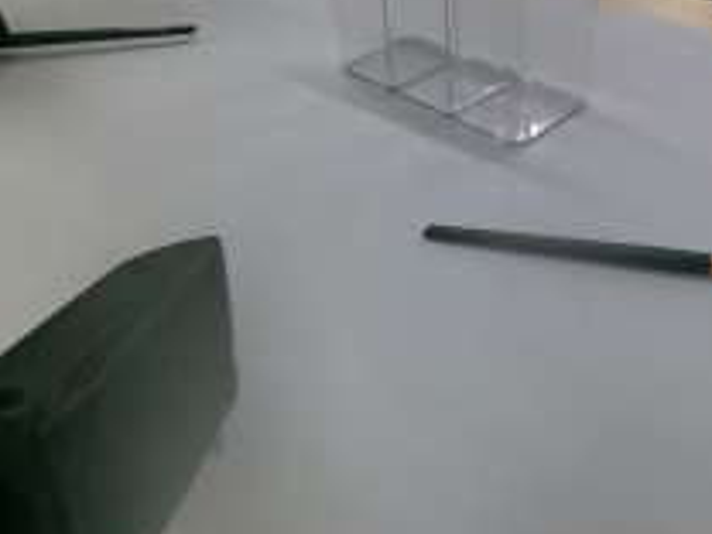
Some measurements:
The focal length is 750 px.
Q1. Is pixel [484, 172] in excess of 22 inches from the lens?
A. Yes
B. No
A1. B.

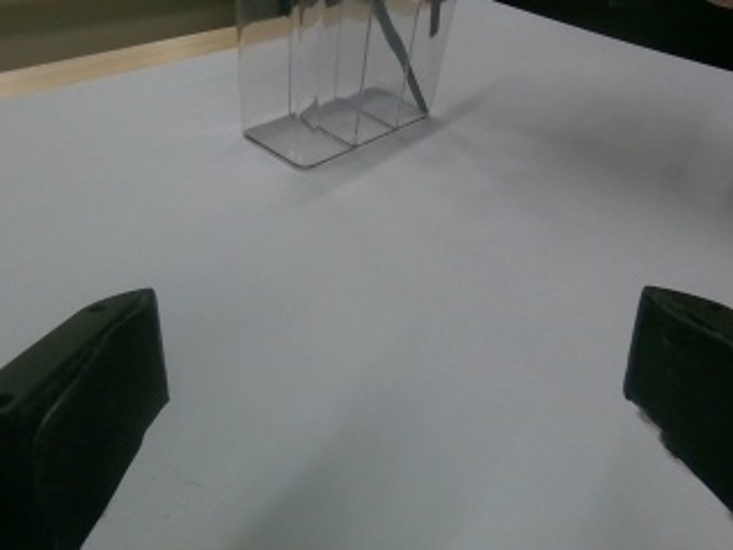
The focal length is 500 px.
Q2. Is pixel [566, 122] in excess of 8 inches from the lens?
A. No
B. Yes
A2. B.

